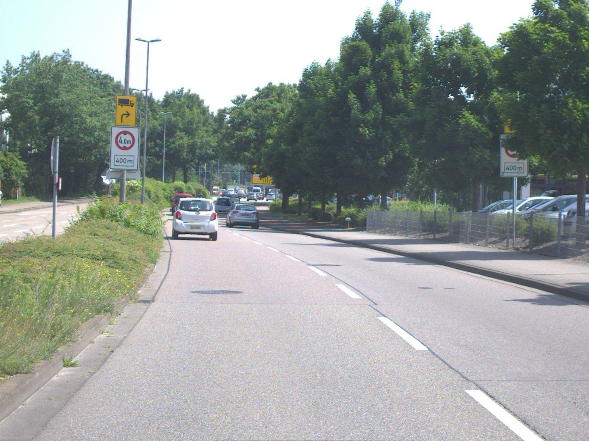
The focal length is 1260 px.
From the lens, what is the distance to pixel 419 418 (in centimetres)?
891

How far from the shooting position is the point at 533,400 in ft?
32.3

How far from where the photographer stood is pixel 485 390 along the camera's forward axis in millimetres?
10304

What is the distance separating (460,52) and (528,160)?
8.08 metres

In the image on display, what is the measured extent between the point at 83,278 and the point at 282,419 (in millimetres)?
7035

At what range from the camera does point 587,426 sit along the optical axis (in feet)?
28.7

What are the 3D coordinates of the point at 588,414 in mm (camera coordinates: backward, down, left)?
(-9165, 1402, -2135)

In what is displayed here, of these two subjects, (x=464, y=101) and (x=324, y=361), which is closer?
(x=324, y=361)

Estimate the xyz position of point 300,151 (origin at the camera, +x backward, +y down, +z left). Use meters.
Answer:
(-72.76, -3.92, -0.35)

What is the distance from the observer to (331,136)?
216ft

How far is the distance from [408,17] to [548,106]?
33.2 metres

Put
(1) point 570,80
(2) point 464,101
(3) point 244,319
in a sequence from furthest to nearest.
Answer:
(2) point 464,101, (1) point 570,80, (3) point 244,319

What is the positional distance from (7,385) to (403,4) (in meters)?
58.6

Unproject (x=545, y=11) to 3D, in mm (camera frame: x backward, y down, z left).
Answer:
(-33119, -5476, -6580)

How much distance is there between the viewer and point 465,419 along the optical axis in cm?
897

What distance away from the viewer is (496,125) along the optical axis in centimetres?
4289

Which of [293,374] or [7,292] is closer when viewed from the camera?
[293,374]

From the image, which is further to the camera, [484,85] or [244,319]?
[484,85]

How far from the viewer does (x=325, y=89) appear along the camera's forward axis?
7981 cm

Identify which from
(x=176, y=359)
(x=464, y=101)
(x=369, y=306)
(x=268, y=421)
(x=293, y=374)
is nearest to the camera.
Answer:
(x=268, y=421)

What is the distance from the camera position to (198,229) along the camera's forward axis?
4476 centimetres

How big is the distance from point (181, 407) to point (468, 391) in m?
2.41

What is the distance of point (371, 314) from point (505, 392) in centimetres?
671
